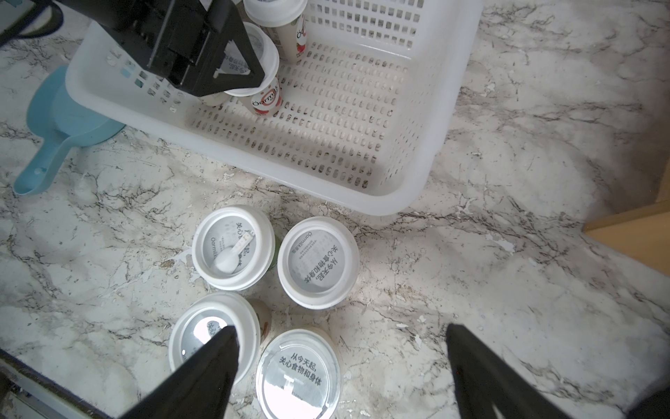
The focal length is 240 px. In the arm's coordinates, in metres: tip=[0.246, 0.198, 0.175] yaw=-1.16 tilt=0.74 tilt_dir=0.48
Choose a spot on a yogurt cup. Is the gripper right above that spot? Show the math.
Yogurt cup: at (267, 96)
Going straight down, the gripper lands at: (347, 302)
Error right in the image ≈ -0.090 m
Error up in the image ≈ 0.212 m
Image right, in the arm's axes = (cos(yaw), sin(yaw)) = (cos(-1.16), sin(-1.16)) = (0.399, -0.917)
Image up, in the arm's axes = (-sin(yaw), cos(yaw)) = (0.917, 0.399)
Move = error right × image right + error up × image up = -0.090 × (0.399, -0.917) + 0.212 × (0.917, 0.399) = (0.158, 0.167) m
Target = tip + move = (0.246, 0.198) + (0.158, 0.167) = (0.404, 0.365) m
Distance to move = √(0.158² + 0.167²) = 0.230 m
Lined up (within 0.02 m)? 0.230 ≥ 0.02, so no
